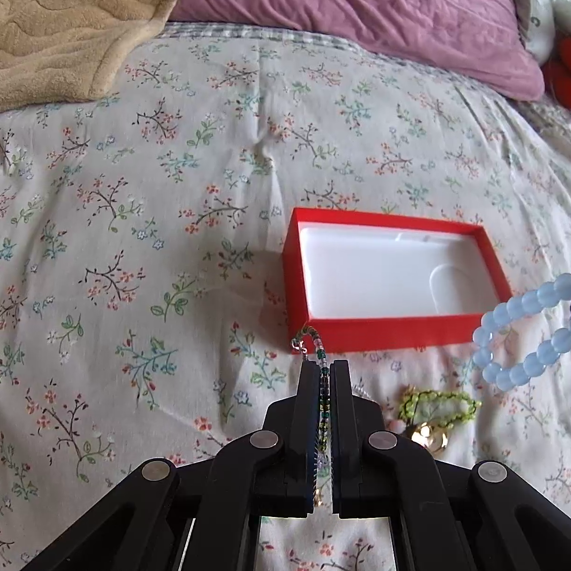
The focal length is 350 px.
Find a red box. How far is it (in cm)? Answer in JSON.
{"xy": [366, 264], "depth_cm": 26.4}
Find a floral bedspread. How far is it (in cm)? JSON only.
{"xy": [121, 330], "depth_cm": 21.6}
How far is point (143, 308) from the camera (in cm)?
22.8
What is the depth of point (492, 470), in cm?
6.3
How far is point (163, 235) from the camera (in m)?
0.265
